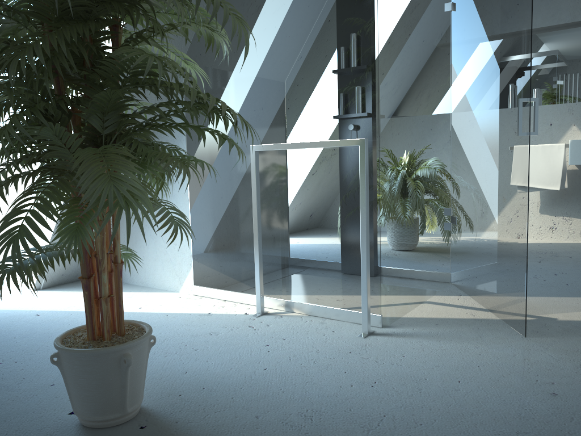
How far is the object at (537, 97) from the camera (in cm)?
461.4
